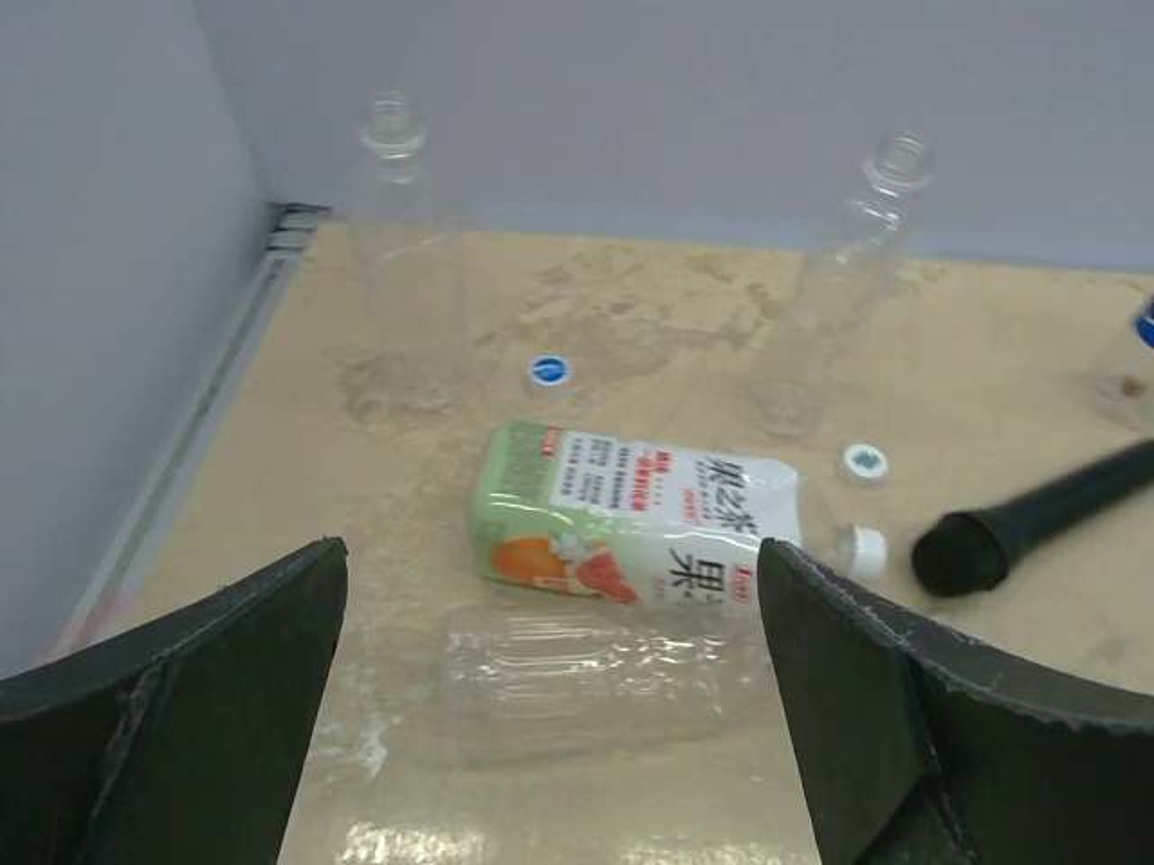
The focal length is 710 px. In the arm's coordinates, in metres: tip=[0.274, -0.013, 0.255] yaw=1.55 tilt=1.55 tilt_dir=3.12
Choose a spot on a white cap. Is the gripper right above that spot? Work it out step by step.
White cap: pixel (862, 464)
Going straight down, the gripper lands at: (550, 821)
Gap right in the picture ≈ 0.203 m
Gap up in the picture ≈ 0.211 m
Picture right, in the arm's axes = (cos(yaw), sin(yaw)) = (cos(1.55), sin(1.55)) = (0.021, 1.000)
Picture up, in the arm's axes = (-sin(yaw), cos(yaw)) = (-1.000, 0.021)
Move = gap right × picture right + gap up × picture up = 0.203 × (0.021, 1.000) + 0.211 × (-1.000, 0.021) = (-0.207, 0.207) m
Target = tip + move = (0.274, -0.013) + (-0.207, 0.207) = (0.067, 0.194) m
Distance to move = √((-0.207)² + 0.207²) = 0.293 m
Lined up (within 0.02 m)? 0.293 ≥ 0.02, so no
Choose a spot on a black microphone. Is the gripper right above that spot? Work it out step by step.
Black microphone: pixel (970, 550)
Going straight down, the gripper lands at: (550, 821)
Gap right in the picture ≈ 0.233 m
Gap up in the picture ≈ 0.127 m
Picture right, in the arm's axes = (cos(yaw), sin(yaw)) = (cos(1.55), sin(1.55)) = (0.021, 1.000)
Picture up, in the arm's axes = (-sin(yaw), cos(yaw)) = (-1.000, 0.021)
Move = gap right × picture right + gap up × picture up = 0.233 × (0.021, 1.000) + 0.127 × (-1.000, 0.021) = (-0.122, 0.236) m
Target = tip + move = (0.274, -0.013) + (-0.122, 0.236) = (0.152, 0.223) m
Distance to move = √((-0.122)² + 0.236²) = 0.266 m
Lined up (within 0.02 m)? 0.266 ≥ 0.02, so no
